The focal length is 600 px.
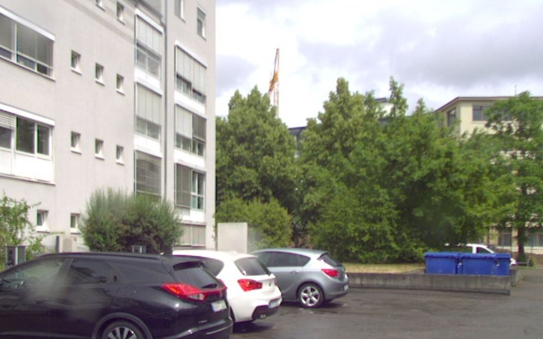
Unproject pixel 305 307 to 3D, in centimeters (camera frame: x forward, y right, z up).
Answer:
(1492, 85, -335)

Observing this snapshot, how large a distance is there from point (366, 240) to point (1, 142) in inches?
642

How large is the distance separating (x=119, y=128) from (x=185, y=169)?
23.6 feet

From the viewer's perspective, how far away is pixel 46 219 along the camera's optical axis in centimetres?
2077

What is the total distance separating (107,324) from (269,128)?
135 feet

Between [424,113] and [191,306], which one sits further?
[424,113]

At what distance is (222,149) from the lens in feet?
157

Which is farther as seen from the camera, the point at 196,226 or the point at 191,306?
the point at 196,226

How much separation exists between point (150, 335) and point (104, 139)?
62.8ft

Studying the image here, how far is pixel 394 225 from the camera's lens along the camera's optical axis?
2831 cm

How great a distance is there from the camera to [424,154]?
29561 millimetres

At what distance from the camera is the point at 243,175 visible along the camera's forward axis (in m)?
43.7

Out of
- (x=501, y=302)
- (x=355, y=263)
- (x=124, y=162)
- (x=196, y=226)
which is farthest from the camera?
(x=196, y=226)

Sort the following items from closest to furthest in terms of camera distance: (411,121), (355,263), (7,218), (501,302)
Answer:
(7,218), (501,302), (355,263), (411,121)

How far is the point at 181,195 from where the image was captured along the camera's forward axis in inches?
1269

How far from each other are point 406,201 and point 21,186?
56.3 feet

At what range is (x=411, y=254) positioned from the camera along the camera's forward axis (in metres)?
28.2

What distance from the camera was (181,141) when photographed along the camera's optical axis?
108 ft

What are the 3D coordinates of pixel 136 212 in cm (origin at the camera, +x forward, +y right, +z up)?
(1806, -416, -125)

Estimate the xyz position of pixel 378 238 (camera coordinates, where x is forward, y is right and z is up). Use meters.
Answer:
(28.60, 4.92, -3.17)

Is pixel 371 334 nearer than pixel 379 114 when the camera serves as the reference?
Yes

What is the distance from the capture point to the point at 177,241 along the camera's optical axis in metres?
19.2

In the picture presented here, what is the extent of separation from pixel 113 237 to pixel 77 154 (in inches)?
270
